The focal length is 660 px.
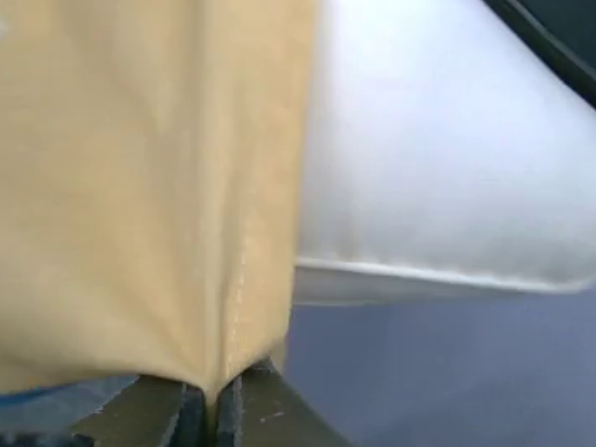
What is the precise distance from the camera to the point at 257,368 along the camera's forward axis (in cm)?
10.5

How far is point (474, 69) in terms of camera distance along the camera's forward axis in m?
0.17

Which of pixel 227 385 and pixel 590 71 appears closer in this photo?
pixel 227 385

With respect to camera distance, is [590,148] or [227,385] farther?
[590,148]

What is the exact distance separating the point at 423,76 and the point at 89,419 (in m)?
0.12

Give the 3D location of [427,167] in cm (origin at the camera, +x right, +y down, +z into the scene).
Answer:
(3.3, -1.4, 17.0)

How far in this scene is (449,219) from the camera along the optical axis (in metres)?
0.17

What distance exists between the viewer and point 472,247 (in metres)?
0.18

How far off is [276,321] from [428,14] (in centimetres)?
9.6

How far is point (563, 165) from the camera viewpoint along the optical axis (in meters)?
0.17

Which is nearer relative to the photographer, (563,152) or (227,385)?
(227,385)

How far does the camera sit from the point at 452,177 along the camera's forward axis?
0.17 meters

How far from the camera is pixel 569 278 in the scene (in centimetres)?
18.4

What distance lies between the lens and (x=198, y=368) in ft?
0.34

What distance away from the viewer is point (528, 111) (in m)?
0.17

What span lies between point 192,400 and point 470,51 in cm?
12.5

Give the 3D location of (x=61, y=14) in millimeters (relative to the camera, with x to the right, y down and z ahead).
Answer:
(-61, -54, 167)

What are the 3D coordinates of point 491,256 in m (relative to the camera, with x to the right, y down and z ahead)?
(0.051, 0.009, 0.178)

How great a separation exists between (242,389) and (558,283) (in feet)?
0.40

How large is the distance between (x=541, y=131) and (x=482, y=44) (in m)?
0.03

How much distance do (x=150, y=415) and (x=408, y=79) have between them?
0.381 ft
